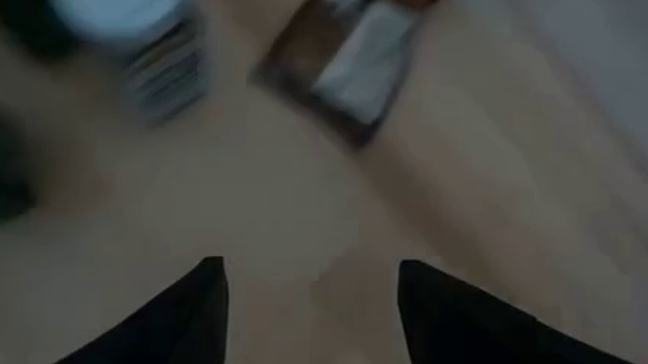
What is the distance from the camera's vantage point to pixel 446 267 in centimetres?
28.8

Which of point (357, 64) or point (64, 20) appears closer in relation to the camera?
point (64, 20)

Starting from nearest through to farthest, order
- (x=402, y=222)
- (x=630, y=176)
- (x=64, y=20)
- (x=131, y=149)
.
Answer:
(x=64, y=20) < (x=131, y=149) < (x=402, y=222) < (x=630, y=176)

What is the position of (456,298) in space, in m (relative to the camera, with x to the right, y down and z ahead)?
(0.022, 0.020, 0.086)

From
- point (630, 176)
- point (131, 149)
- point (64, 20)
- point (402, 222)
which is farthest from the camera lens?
point (630, 176)

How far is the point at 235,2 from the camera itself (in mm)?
288

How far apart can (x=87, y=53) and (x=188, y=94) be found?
67mm

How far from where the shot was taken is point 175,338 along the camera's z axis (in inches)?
2.63

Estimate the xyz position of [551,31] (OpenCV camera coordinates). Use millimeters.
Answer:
(142, -95, 328)

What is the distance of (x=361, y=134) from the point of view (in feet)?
0.950

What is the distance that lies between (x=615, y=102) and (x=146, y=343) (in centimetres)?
34.1

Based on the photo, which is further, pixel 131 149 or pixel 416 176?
pixel 416 176

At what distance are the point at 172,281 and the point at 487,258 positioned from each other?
0.178m

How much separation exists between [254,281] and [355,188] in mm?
77

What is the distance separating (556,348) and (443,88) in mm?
252

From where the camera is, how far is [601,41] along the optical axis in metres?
0.334

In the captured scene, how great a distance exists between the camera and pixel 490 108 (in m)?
0.310

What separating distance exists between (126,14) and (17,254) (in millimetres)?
151

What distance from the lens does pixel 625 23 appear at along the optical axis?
1.115 feet

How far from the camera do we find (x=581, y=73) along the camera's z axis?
1.073ft

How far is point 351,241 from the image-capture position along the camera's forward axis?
278mm

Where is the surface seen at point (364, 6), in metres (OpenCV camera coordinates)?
(0.023, -0.102, 0.293)

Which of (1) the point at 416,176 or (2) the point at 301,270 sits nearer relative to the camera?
(2) the point at 301,270
